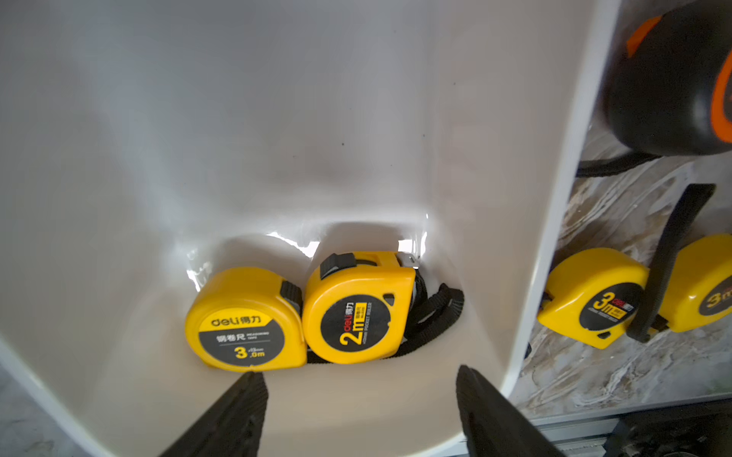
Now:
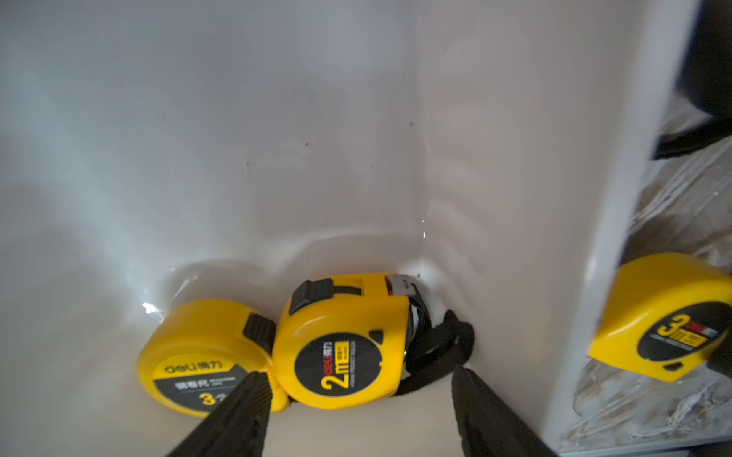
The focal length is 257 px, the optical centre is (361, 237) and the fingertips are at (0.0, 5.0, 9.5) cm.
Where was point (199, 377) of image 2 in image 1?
[238, 331]
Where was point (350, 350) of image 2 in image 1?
[367, 310]
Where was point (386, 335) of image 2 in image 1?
[396, 298]
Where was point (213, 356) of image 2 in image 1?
[255, 311]
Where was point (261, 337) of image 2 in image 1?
[293, 298]
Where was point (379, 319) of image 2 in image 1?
[392, 285]
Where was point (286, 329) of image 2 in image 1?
[317, 290]
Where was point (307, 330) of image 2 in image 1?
[335, 292]
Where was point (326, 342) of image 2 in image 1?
[349, 302]
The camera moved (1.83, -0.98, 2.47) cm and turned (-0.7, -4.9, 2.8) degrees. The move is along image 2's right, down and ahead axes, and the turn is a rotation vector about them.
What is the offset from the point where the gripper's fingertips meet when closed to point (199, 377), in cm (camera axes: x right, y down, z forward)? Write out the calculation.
Match in image 1: (238, 331)
Lens distortion: small
Without the rotation = (238, 331) rotated by (0.7, 4.9, -2.8) degrees = (269, 329)
Shift in x = 269 - 199 = 70 px
Pixels from centre = 269 - 361 = -92 px
Depth = (focal length * move right - pixels from centre * move ahead) / shift = (257 * 1.83 - (-92) * 2.47) / 70 = (470.31 - (-227.24)) / 70 = 697.55 / 70 = 10.0 cm
Right of the camera: about -6.3 cm
Down from the camera: about 5.1 cm
Offset = (right, down, depth) - fingertips = (-6.3, 5.1, 10.0) - (0.0, 5.0, 9.5) = (-6.3, 0.1, 0.5) cm
Between the fingers? no
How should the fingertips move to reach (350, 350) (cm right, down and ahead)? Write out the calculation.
Match in image 1: (367, 310)
Lens distortion: small
Without the rotation = (367, 310) rotated by (0.7, 4.9, -2.8) degrees = (393, 306)
Shift in y = 306 - 350 = -44 px
Pixels from centre = 306 - 237 = 69 px
Depth = (focal length * move down - pixels from centre * move ahead) / shift = (257 * (-0.98) - 69 * 2.47) / (-44) = (-251.86 - 170.43) / (-44) = -422.29 / (-44) = 9.6 cm
Right of the camera: about -0.4 cm
Down from the camera: about 3.9 cm
Offset = (right, down, depth) - fingertips = (-0.4, 3.9, 9.6) - (0.0, 5.0, 9.5) = (-0.4, -1.1, 0.1) cm
Between the fingers? maybe
